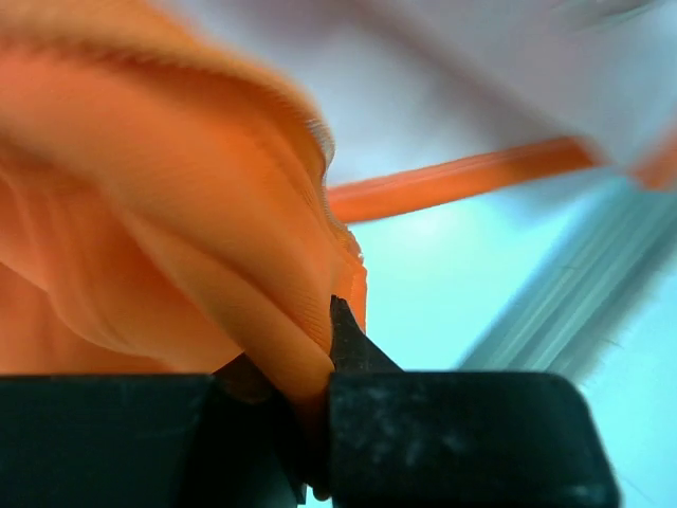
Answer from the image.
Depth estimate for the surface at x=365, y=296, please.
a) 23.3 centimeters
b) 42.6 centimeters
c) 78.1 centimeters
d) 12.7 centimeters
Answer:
a) 23.3 centimeters
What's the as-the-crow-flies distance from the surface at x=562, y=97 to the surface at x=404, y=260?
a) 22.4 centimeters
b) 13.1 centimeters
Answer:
b) 13.1 centimeters
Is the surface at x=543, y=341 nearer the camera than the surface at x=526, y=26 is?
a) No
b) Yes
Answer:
a) No
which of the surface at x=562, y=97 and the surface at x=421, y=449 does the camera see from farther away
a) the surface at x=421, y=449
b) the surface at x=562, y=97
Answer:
b) the surface at x=562, y=97
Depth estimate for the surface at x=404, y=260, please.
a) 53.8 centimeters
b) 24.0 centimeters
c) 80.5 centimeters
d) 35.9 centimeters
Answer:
b) 24.0 centimeters
